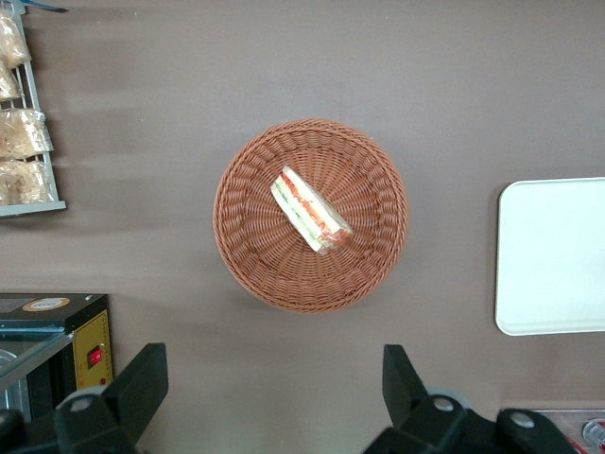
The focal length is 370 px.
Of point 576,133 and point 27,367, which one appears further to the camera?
point 576,133

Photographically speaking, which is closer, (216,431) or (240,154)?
(240,154)

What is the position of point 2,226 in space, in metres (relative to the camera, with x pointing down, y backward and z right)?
(-0.009, -0.609, -0.506)

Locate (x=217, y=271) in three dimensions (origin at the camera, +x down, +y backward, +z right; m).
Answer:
(0.068, -0.621, -0.148)

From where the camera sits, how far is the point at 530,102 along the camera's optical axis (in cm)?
58.1

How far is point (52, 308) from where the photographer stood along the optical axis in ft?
1.802

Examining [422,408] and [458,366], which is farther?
[458,366]

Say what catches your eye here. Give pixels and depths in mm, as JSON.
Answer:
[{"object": "basket", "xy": [274, 255], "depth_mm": 607}, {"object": "tray", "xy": [553, 256], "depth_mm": 617}]

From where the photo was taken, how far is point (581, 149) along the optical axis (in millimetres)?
593

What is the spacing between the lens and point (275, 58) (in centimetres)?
57.0

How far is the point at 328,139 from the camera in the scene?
21.80 inches

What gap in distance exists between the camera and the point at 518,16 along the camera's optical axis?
0.562 meters

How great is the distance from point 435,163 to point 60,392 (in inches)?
25.67

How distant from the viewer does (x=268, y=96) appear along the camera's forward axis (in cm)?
57.9

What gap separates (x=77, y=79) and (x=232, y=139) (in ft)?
0.851

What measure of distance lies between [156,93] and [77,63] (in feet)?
0.426

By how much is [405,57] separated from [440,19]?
0.250 ft

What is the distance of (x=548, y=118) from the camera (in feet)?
1.920
